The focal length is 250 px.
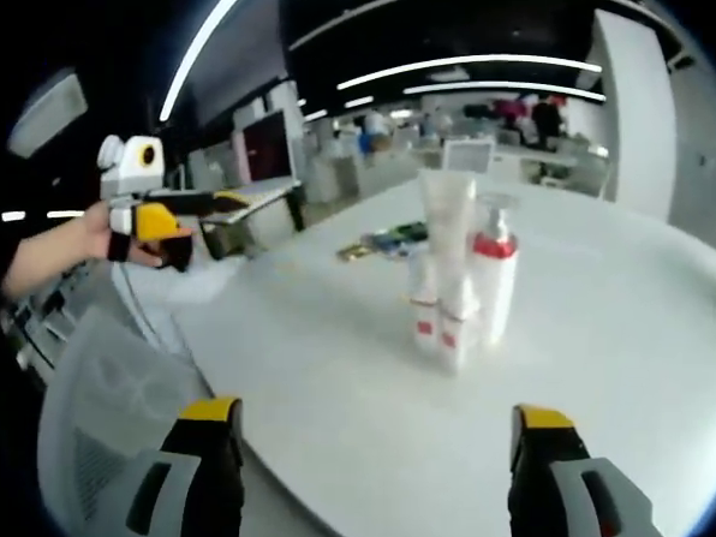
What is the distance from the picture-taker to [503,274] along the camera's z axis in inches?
7.92

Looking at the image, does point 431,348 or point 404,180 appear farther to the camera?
point 404,180

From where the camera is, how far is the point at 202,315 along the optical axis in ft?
1.44

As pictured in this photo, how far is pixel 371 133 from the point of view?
9.448ft

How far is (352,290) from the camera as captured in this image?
0.41m

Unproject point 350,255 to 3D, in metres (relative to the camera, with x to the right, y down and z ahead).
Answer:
(-0.016, -0.027, 0.516)

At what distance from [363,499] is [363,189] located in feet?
10.58

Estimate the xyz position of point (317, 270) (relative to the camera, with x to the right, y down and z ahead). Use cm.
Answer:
(-7.8, 0.4, 49.2)

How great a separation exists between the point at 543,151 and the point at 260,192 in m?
3.05

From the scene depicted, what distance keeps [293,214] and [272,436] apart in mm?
824

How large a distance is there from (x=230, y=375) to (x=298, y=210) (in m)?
0.73

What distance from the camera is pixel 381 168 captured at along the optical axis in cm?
282.4

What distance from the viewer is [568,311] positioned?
260mm

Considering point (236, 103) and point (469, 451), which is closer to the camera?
point (469, 451)

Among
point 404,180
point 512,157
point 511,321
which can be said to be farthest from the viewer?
point 404,180

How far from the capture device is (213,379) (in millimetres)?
288

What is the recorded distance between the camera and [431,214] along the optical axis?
0.24 m

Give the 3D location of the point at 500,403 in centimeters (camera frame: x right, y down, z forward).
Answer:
(13.6, 12.7, 19.1)

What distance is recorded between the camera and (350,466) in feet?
0.56

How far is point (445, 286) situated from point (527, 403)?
0.15m

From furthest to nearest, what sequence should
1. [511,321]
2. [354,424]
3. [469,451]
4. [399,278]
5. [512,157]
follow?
[512,157] → [399,278] → [511,321] → [354,424] → [469,451]

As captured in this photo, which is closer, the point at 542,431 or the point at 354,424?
the point at 542,431

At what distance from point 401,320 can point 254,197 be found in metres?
0.58
